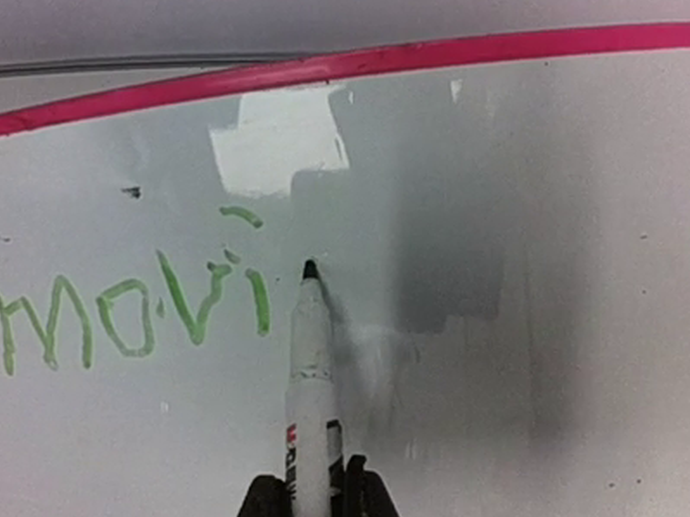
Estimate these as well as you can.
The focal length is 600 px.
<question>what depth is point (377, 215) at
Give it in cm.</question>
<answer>approx. 13.8 cm</answer>
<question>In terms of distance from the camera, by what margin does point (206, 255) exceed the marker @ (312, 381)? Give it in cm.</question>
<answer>approx. 2.8 cm</answer>
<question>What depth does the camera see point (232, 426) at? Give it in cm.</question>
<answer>approx. 16.0 cm</answer>
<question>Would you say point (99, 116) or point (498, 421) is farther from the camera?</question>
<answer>point (498, 421)</answer>
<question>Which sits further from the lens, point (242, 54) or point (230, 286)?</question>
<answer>point (242, 54)</answer>
